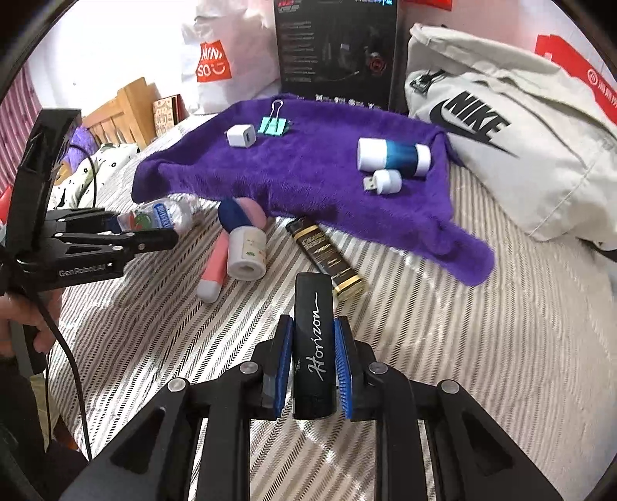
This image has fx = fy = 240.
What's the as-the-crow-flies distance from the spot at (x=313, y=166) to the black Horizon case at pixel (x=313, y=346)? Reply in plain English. A straight line from the spot at (x=313, y=166) to the black Horizon case at pixel (x=313, y=346) would be 20 cm long.
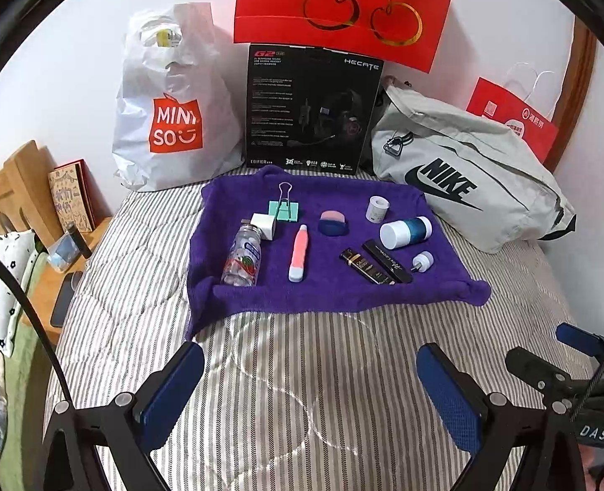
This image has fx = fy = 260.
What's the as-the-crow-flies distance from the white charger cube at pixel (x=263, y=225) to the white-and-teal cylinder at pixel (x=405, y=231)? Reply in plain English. A straight line from the white charger cube at pixel (x=263, y=225) to the white-and-teal cylinder at pixel (x=405, y=231) would be 19 cm long.
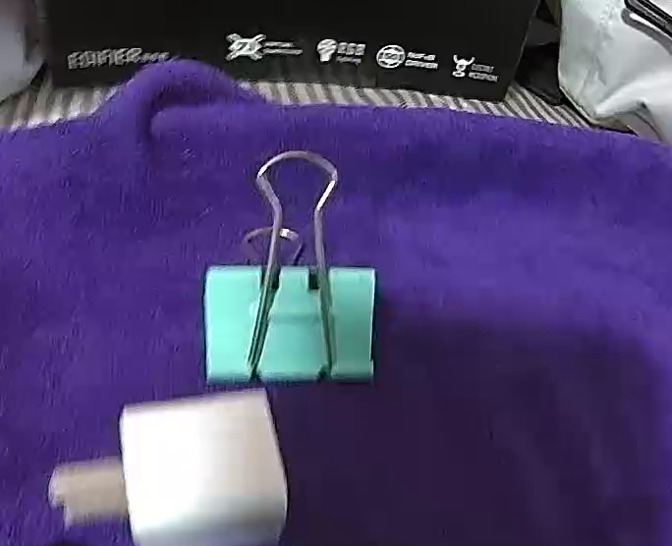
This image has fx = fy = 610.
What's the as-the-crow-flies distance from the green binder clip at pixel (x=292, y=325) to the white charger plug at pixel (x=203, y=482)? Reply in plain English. A straight line from the green binder clip at pixel (x=292, y=325) to the white charger plug at pixel (x=203, y=482) would be 5 cm long.
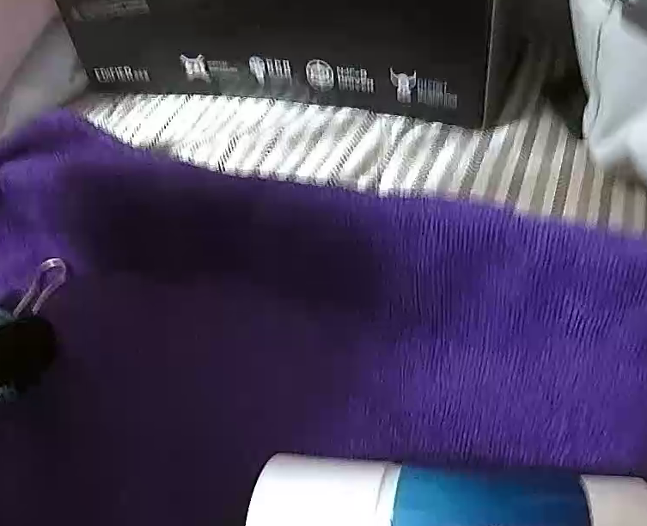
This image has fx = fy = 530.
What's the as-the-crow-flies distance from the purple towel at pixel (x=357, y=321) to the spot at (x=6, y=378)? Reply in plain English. A straight line from the purple towel at pixel (x=357, y=321) to the spot at (x=6, y=378) would be 11 cm long.
